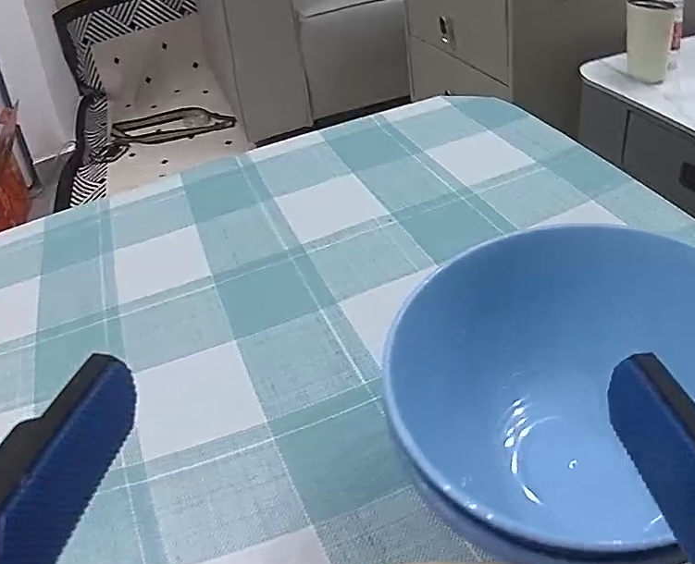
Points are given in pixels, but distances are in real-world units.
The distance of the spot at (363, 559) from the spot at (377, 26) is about 139 cm.
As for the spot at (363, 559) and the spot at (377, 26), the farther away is the spot at (377, 26).
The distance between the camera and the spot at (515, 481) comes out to 24 cm.
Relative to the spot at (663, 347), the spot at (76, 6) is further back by 145 cm.
